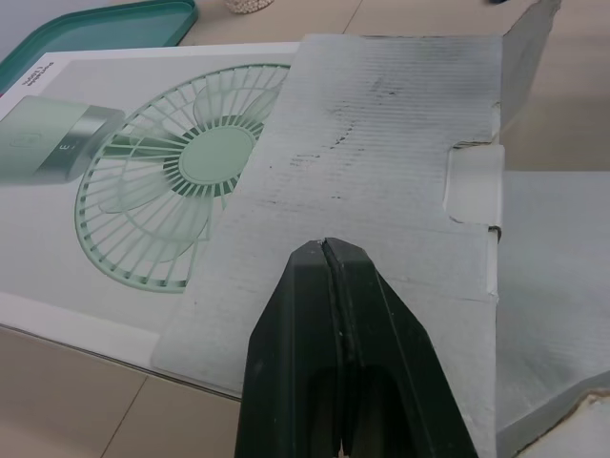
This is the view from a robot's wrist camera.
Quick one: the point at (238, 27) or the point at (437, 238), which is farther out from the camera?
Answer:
the point at (238, 27)
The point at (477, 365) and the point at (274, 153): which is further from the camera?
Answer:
the point at (274, 153)
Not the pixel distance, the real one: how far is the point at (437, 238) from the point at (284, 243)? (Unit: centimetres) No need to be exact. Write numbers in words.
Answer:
four centimetres
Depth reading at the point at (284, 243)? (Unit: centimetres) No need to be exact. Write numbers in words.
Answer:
eleven centimetres
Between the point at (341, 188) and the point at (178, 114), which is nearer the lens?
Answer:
the point at (341, 188)
